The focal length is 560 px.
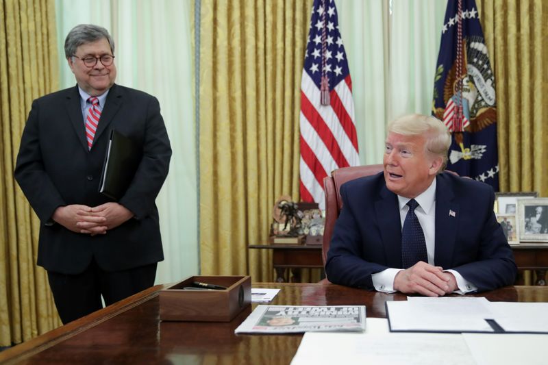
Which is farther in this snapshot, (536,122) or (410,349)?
(536,122)

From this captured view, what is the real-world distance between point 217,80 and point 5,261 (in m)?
2.16

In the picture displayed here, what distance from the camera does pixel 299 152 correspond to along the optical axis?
4.35 meters

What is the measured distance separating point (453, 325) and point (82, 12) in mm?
4298

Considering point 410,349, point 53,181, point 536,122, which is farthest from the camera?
point 536,122

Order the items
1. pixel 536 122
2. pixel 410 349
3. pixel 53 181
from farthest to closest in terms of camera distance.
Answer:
pixel 536 122, pixel 53 181, pixel 410 349

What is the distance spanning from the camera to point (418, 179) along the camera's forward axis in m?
2.13

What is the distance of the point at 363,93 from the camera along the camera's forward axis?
446cm

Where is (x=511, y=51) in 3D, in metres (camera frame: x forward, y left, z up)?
(4.03, -1.71, 0.94)

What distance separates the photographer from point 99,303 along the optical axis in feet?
8.52

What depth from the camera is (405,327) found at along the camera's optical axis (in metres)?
1.25

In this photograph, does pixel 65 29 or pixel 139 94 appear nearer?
pixel 139 94

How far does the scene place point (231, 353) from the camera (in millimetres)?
1120

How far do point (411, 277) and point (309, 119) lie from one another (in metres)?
2.67

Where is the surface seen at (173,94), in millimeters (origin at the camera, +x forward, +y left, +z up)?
(4629, 832, 732)

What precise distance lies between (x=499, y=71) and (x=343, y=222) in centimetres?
253

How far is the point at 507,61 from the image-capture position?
161 inches

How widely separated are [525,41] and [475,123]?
0.67 m

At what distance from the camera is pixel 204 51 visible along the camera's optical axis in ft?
14.4

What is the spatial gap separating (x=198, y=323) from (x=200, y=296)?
0.22 ft

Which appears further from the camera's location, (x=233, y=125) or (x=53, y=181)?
(x=233, y=125)

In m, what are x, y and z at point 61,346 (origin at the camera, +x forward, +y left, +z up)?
(1.20, 0.46, -0.35)

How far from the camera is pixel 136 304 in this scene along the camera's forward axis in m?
1.62
